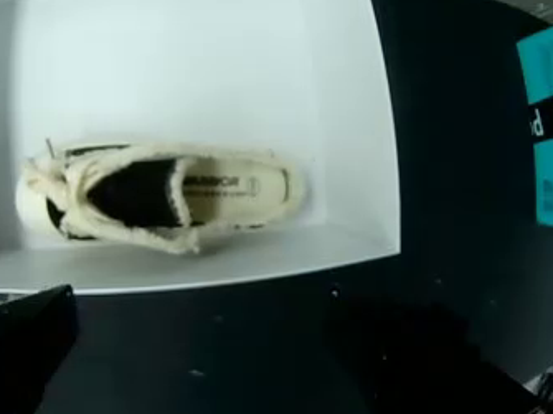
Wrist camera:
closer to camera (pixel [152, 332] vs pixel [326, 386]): pixel [152, 332]
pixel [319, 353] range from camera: 15.2 inches
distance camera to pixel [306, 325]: 14.9 inches
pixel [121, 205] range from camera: 10.2 inches
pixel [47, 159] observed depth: 9.9 inches
